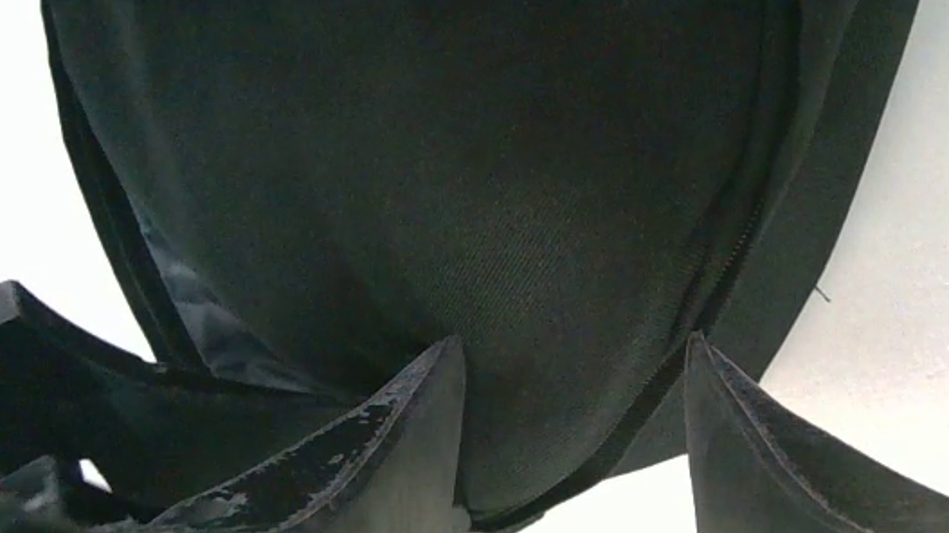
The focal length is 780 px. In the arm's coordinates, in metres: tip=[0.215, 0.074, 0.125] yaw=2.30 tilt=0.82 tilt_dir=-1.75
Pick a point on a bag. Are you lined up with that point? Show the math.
Bag: at (497, 143)
Where the gripper would land if lowered straight down: (671, 297)
Offset right in the picture ≈ -0.048 m
Offset up in the picture ≈ 0.033 m
Picture right, in the arm's axes = (cos(yaw), sin(yaw)) = (cos(2.30), sin(2.30)) = (-0.666, 0.746)
Picture up, in the arm's axes = (-sin(yaw), cos(yaw)) = (-0.746, -0.666)
Move = offset right * picture right + offset up * picture up = -0.048 * (-0.666, 0.746) + 0.033 * (-0.746, -0.666) = (0.007, -0.058) m
New position = tip + move = (0.215, 0.074) + (0.007, -0.058) = (0.222, 0.016) m
Length of the move = sqrt(0.007^2 + (-0.058)^2) = 0.058 m
Lined up (within 0.02 m)? 0.058 >= 0.02, so no
